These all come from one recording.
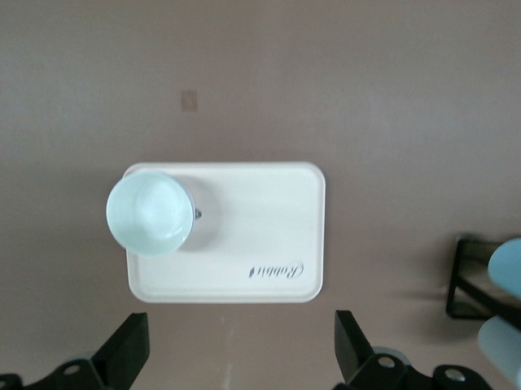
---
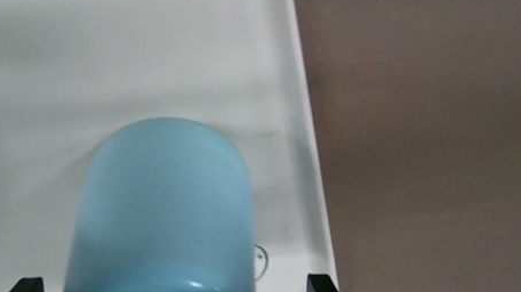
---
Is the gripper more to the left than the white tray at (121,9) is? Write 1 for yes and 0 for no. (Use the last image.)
0
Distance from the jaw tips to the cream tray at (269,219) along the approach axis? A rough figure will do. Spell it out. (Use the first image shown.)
three hundred twenty-five millimetres
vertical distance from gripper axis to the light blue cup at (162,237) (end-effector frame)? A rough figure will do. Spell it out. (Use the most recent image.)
up by thirty-one millimetres
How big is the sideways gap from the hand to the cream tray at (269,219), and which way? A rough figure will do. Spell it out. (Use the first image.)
right by nineteen millimetres
